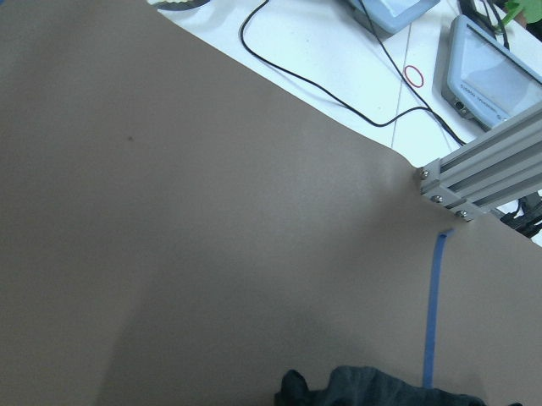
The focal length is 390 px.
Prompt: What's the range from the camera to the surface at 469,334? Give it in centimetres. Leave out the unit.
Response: 34.1

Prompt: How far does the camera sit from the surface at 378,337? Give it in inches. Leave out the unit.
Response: 11.7

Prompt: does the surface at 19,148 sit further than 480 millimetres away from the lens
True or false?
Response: false

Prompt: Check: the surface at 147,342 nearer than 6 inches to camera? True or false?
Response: false

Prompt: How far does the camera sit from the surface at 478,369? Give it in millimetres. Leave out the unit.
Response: 331

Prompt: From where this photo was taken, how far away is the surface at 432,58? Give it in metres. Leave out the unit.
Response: 0.688

